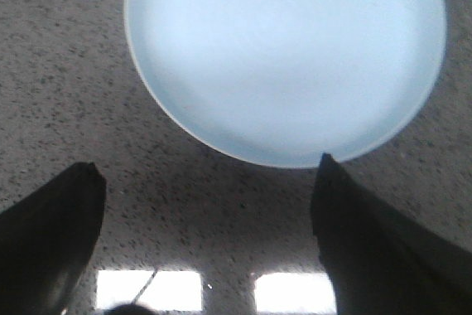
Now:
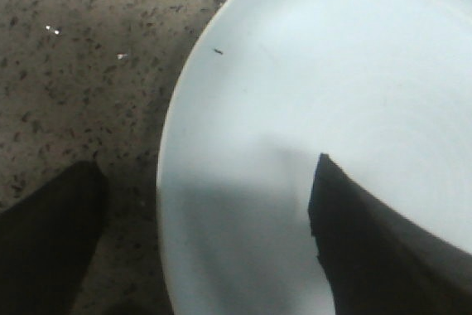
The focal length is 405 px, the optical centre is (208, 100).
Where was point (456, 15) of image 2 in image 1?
out of view
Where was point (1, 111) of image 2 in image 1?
[58, 19]
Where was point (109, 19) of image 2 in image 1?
out of view
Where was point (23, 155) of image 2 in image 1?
[71, 37]
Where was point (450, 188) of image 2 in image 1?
[316, 18]
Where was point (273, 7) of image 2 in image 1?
out of view
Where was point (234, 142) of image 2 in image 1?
[175, 14]
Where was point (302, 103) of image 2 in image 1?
out of view
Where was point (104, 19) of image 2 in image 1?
out of view
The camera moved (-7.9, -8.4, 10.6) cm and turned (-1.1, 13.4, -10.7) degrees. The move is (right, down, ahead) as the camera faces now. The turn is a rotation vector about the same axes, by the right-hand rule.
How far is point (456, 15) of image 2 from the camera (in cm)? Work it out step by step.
Match in image 1: out of view, so can't triangulate
Depth ~ 18.0 cm
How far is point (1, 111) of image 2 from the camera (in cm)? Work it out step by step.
Match in image 1: (58, 19)
Lens distortion: small
Corrected for the turn = (58, 19) rotated by (1.1, -13.4, 10.7) degrees = (-41, -39)
Disparity in y = -39 - 111 = -150 px
Pixels from centre = -39 - 100 = -139 px
Depth = (focal length * move down - pixels from centre * move ahead) / disparity = (405 * (-8.4) - (-139) * 10.6) / (-150) = (-3402 - (-1473.4)) / (-150) = -1928.6 / (-150) = 12.9 cm
